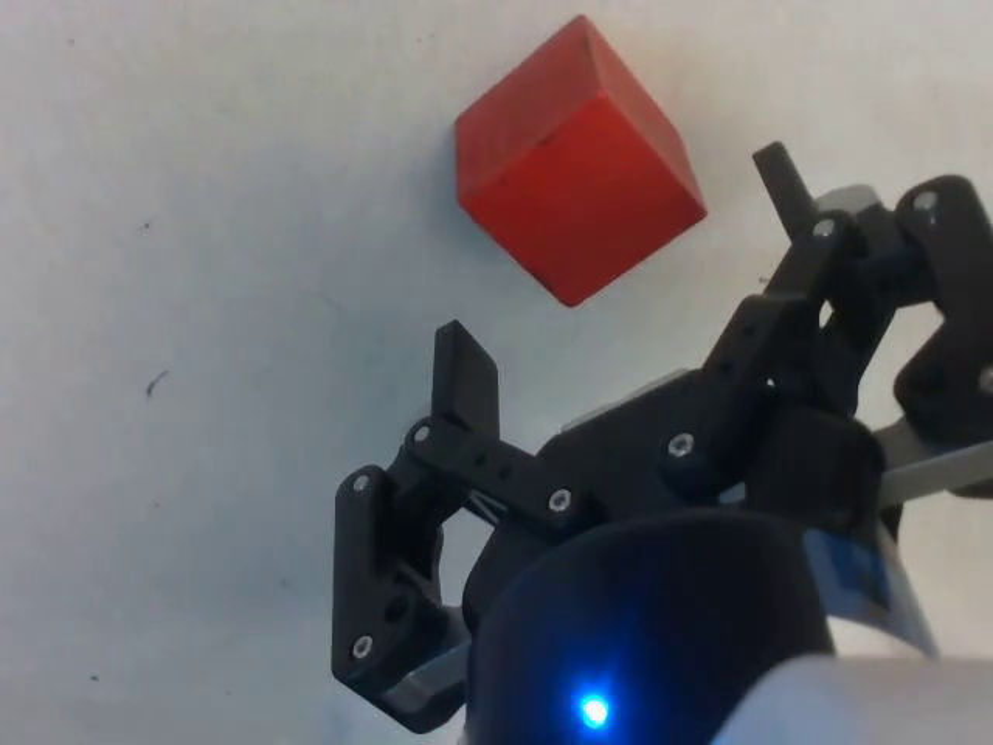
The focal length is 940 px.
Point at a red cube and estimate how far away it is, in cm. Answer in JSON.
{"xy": [577, 177], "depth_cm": 24.4}
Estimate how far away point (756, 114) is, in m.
0.29
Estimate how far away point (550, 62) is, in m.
0.26
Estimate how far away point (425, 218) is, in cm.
31.0
